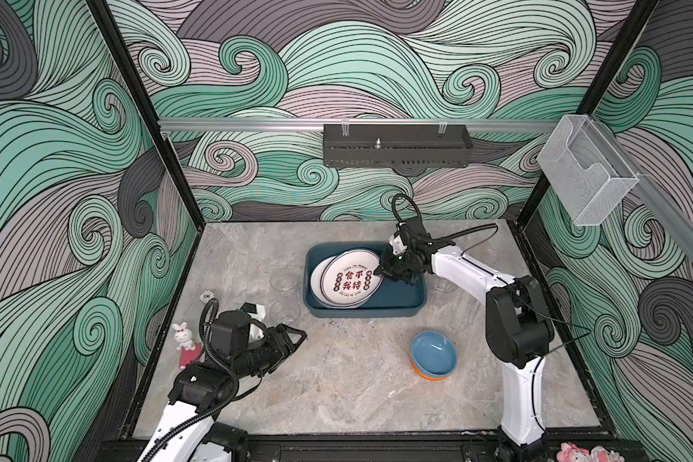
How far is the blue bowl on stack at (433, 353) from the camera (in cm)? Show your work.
True size ≈ 12.0 cm
Endpoints: (411, 342), (455, 364)
Size in the image = √((455 − 411)² + (364 − 342)²) = 49 px
Focal length ≈ 340 px
Distance from the camera = focal length × true size ÷ size in the image = 340 × 12.0 ÷ 49 = 83.3 cm
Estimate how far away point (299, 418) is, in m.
0.812
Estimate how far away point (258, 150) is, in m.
1.067
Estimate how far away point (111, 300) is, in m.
0.821
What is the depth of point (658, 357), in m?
0.746
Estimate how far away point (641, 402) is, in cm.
78.3
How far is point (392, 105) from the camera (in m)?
0.965
